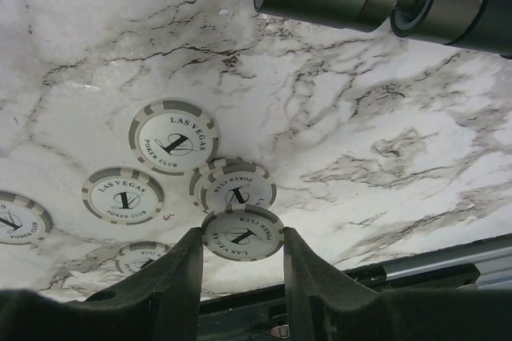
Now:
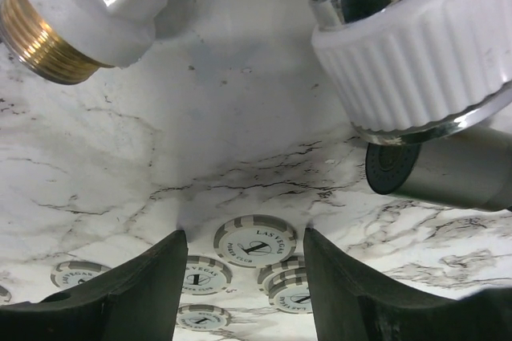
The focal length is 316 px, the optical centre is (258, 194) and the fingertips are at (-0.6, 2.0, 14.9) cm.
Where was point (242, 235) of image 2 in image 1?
[157, 127]
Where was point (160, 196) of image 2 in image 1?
[55, 79]
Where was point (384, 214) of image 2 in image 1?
[299, 86]
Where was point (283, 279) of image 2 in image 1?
[213, 184]
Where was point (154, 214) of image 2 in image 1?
[55, 108]
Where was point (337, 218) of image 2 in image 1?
[252, 96]
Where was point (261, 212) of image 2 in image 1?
[170, 94]
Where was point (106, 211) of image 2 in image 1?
out of view
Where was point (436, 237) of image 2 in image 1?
[360, 114]
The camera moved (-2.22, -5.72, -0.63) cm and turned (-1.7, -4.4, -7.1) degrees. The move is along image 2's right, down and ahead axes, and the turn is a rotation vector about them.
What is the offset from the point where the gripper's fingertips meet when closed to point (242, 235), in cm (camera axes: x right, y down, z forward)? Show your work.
Same point in image 1: (157, 127)
Lens distortion: small
With the camera's turn undone = (157, 127) rotated by (1.7, 4.4, 7.1) degrees = (192, 108)
Disparity in y = 108 - 235 = -127 px
Pixels from centre = 108 - 194 = -86 px
Depth = (focal length * move down - pixels from centre * move ahead) / disparity = (316 * (-5.72) - (-86) * (-0.63)) / (-127) = (-1807.52 - 54.18) / (-127) = -1861.7 / (-127) = 14.7 cm
Right of the camera = (x - centre x) * depth / focal length = (242 - 258) * 14.7 / 316 = -0.7 cm
Down from the camera = (y - centre y) * depth / focal length = (235 - 194) * 14.7 / 316 = 1.9 cm
Offset = (right, down, depth) - fingertips = (-0.7, 1.9, 14.7) - (-0.6, 2.0, 14.9) = (-0.1, -0.1, -0.2) cm
Between the fingers? yes
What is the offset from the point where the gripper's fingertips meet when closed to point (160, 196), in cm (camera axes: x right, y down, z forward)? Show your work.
Same point in image 1: (55, 79)
Lens distortion: small
With the camera's turn undone = (55, 79) rotated by (1.7, 4.4, 7.1) degrees = (101, 51)
Disparity in y = 51 - 196 = -145 px
Pixels from centre = 51 - 194 = -143 px
Depth = (focal length * move down - pixels from centre * move ahead) / disparity = (316 * (-5.72) - (-143) * (-0.63)) / (-145) = (-1807.52 - 90.09) / (-145) = -1897.61 / (-145) = 13.1 cm
Right of the camera = (x - centre x) * depth / focal length = (160 - 258) * 13.1 / 316 = -4.1 cm
Down from the camera = (y - centre y) * depth / focal length = (196 - 194) * 13.1 / 316 = 0.1 cm
Offset = (right, down, depth) - fingertips = (-4.1, 0.1, 13.1) - (-0.6, 2.0, 14.9) = (-3.5, -1.9, -1.8) cm
Between the fingers? no
